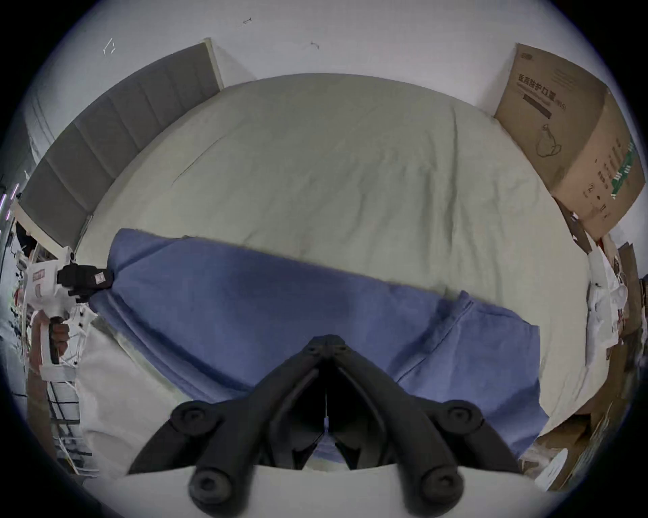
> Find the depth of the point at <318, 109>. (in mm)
374 mm
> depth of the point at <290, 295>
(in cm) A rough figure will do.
17 cm
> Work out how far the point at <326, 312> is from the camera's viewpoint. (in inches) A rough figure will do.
7 in
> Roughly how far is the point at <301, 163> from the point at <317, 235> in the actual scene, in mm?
138 mm
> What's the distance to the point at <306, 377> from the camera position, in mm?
66 mm
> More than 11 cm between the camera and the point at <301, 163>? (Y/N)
Y
